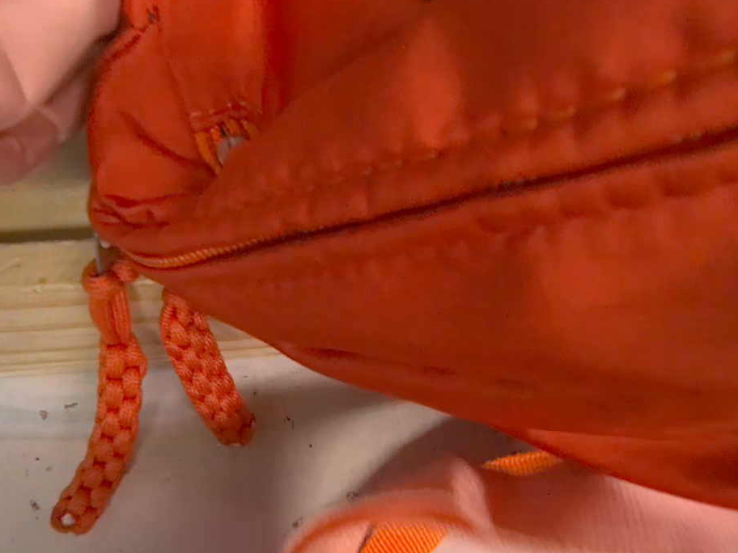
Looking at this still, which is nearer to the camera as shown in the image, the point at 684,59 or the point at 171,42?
the point at 684,59

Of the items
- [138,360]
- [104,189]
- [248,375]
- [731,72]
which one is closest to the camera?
[731,72]

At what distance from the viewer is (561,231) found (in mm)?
67

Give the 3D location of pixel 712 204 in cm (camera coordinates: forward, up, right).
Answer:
(5.9, 0.6, 3.5)

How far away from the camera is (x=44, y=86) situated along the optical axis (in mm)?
103

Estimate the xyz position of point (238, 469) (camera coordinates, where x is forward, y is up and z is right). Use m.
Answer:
(0.178, -0.063, -0.046)

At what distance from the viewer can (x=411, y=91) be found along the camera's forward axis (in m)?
0.07

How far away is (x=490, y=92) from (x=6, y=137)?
3.46 inches

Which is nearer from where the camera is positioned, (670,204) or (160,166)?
(670,204)

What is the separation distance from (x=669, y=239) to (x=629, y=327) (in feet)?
0.04

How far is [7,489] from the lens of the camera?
0.534 ft

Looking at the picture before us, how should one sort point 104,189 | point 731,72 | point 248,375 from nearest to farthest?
point 731,72, point 104,189, point 248,375

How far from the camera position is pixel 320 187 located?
83 millimetres

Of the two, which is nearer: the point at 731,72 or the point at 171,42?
the point at 731,72

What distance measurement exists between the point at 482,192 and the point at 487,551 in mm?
150

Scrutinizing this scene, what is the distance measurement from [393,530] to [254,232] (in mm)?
123

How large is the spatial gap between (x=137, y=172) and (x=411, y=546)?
0.444 feet

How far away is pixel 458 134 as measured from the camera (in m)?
0.07

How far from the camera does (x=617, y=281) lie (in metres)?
0.07

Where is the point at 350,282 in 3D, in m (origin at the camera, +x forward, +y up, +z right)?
(0.085, -0.002, -0.003)

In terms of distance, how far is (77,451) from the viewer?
6.78 inches

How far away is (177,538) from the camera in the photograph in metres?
0.16
